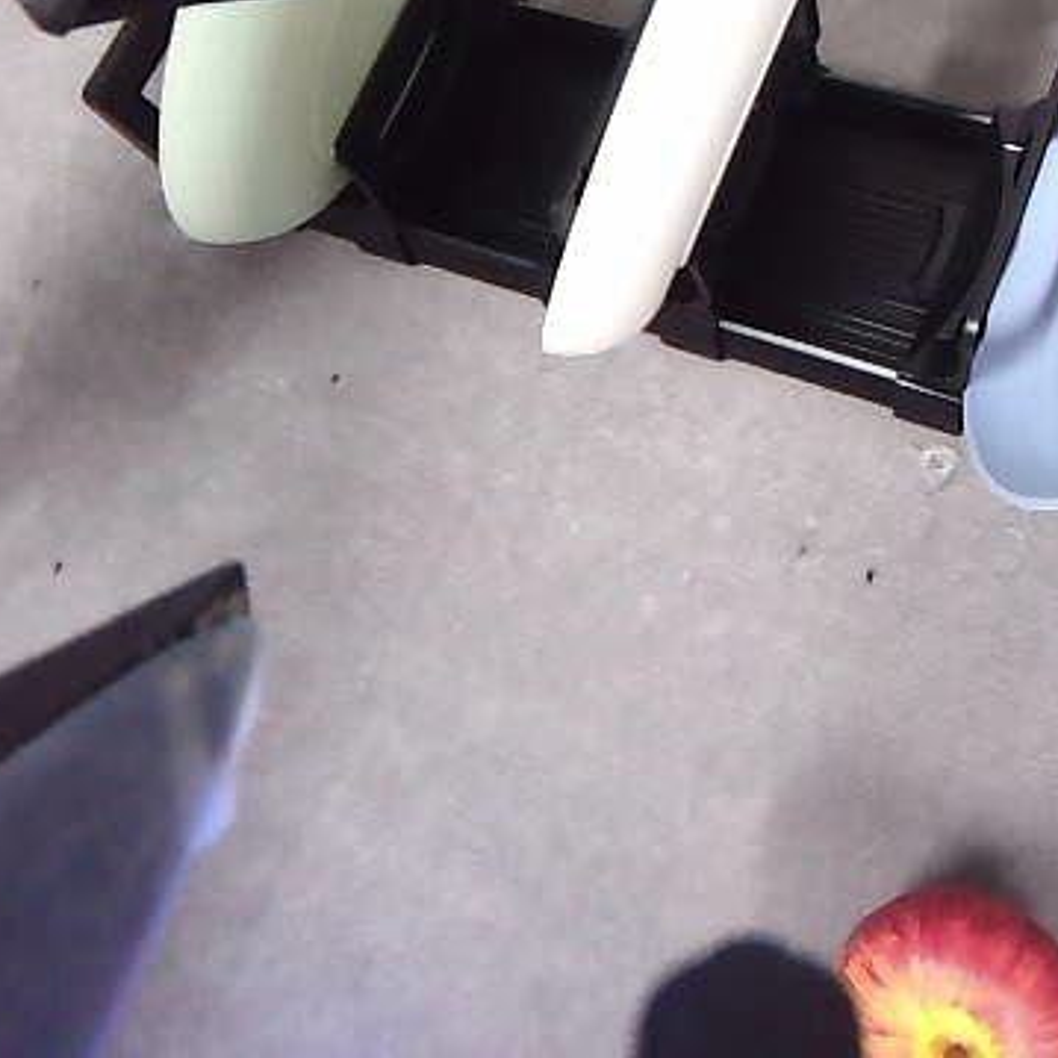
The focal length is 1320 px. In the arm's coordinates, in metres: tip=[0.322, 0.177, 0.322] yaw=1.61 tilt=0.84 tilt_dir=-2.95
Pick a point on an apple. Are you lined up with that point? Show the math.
Apple: pixel (953, 976)
Where the gripper would land, going straight down: (889, 867)
Error right in the picture: about 0.021 m
Error up in the picture: about -0.034 m
Picture right, in the arm's axes = (cos(yaw), sin(yaw)) = (cos(1.61), sin(1.61)) = (-0.039, 0.999)
Picture up, in the arm's axes = (-sin(yaw), cos(yaw)) = (-0.999, -0.039)
Move = error right * picture right + error up * picture up = 0.021 * (-0.039, 0.999) + (-0.034) * (-0.999, -0.039) = (0.033, 0.022) m
New position = tip + move = (0.322, 0.177) + (0.033, 0.022) = (0.355, 0.199) m
Distance to move = sqrt(0.033^2 + 0.022^2) = 0.040 m
Lined up (within 0.02 m)? 0.040 >= 0.02, so no
